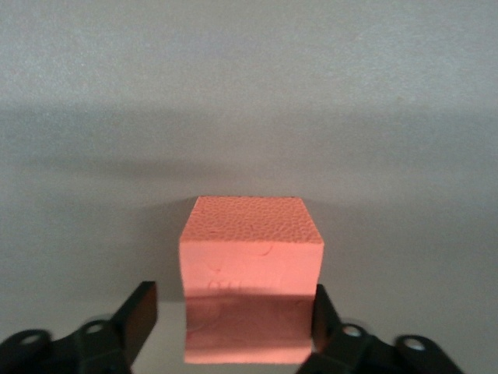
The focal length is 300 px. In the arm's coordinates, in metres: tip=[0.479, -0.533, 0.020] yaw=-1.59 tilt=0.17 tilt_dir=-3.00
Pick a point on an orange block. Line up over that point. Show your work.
Orange block: pixel (251, 251)
Going straight down, the gripper lands at: (232, 304)
Gap right in the picture ≈ 0.011 m
Gap up in the picture ≈ 0.048 m
Picture right, in the arm's axes = (cos(yaw), sin(yaw)) = (cos(-1.59), sin(-1.59)) = (-0.019, -1.000)
Picture up, in the arm's axes = (-sin(yaw), cos(yaw)) = (1.000, -0.019)
Move = gap right × picture right + gap up × picture up = 0.011 × (-0.019, -1.000) + 0.048 × (1.000, -0.019) = (0.048, -0.012) m
Target = tip + move = (0.479, -0.533) + (0.048, -0.012) = (0.527, -0.545) m
Length of the move = √(0.048² + (-0.012)²) = 0.049 m
Lined up to begin with (within 0.02 m)? 0.049 ≥ 0.02, so no
